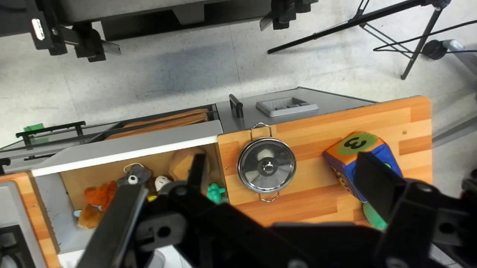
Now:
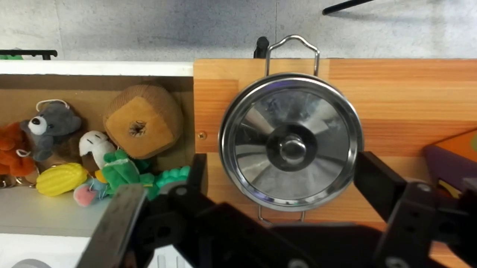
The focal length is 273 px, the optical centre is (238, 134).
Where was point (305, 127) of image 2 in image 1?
[271, 157]
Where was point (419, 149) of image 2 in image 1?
[320, 153]
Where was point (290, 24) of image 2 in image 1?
[246, 64]
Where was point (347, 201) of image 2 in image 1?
[294, 183]
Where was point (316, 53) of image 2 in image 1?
[269, 126]
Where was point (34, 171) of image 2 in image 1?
hidden
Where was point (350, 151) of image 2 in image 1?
[291, 164]
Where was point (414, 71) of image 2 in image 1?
[310, 122]
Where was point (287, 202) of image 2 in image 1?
[270, 189]
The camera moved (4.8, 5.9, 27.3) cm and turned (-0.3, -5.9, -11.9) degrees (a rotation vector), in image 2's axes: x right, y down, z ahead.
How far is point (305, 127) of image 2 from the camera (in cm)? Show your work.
Same point in image 1: (271, 157)
Lens distortion: small
Corrected for the turn = (271, 157) rotated by (0.3, 5.9, 11.9) degrees = (294, 165)
Shift in y = 165 - 127 = 38 px
Pixels from centre = 165 - 134 = 31 px
Depth = (focal length * move down - pixels from centre * move ahead) / shift = (273 * 5.9 - 31 * 27.3) / 38 = (1610.7 - 846.3) / 38 = 764.4 / 38 = 20.1 cm
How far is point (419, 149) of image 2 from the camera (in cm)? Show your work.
Same point in image 1: (320, 153)
Lens distortion: small
Corrected for the turn = (320, 153) rotated by (0.3, 5.9, 11.9) degrees = (346, 172)
Shift in x = 346 - 419 = -73 px
Pixels from centre = 346 - 238 = 108 px
Depth = (focal length * move right - pixels from centre * move ahead) / shift = (273 * 4.8 - 108 * 27.3) / (-73) = (1310.4 - 2948.4) / (-73) = -1638 / (-73) = 22.4 cm
